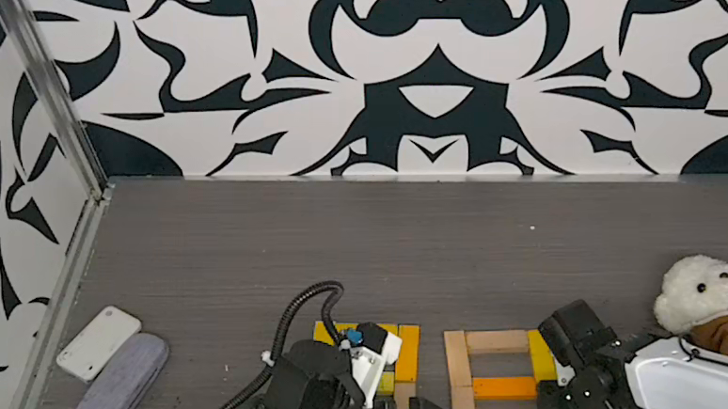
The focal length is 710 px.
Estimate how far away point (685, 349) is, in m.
0.655
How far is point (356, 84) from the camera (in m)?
1.129
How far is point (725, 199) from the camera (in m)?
1.234
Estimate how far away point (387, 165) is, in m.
1.256
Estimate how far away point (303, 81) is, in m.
1.124
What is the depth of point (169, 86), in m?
1.126
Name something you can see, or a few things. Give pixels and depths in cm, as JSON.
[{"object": "purple grey pouch", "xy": [108, 401], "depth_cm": 93.4}, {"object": "white small device", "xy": [89, 353], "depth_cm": 98.6}]
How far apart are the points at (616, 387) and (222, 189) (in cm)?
80.3
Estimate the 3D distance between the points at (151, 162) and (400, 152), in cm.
43.2
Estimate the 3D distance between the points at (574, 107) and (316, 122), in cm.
42.6
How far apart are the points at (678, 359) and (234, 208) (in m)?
0.824
